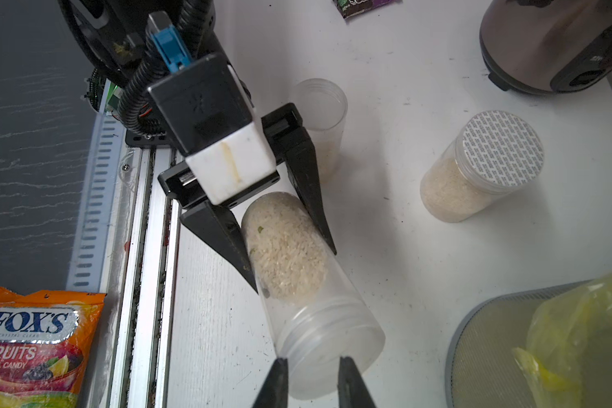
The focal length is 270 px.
To slide the jar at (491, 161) to the horizontal centre of the photo, which way should it move, left or right? left
Would the jar be on the left or right hand side of a person looking over the camera's shoulder? right
